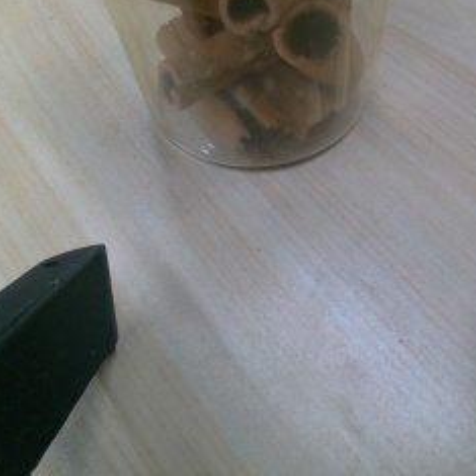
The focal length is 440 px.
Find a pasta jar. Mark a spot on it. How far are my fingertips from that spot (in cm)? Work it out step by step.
Where the fingertips would meet: pixel (321, 258), depth ≈ 11.2 cm
Pasta jar: pixel (254, 59), depth ≈ 9.2 cm
Forward = object depth - fingertip depth = 9.2 - 11.2 = -2.0 cm
Right of the fingertips ≈ -1.6 cm
Down from the fingertips ≈ -4.3 cm
Straight-line distance = sqrt(forward^2 + right^2 + down^2) = sqrt((-2.0)^2 + (-1.6)^2 + (-4.3)^2) = 5.0 cm
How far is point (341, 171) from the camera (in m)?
0.117
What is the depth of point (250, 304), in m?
0.100
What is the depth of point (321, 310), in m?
0.100
